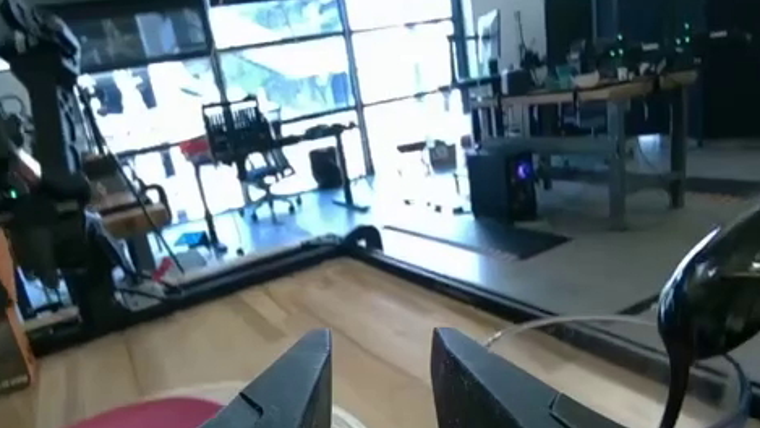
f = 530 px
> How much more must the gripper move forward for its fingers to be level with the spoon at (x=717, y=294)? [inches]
About 3.0 inches, forward only.
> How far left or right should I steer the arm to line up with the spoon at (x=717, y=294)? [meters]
0.123 meters to the right or so.
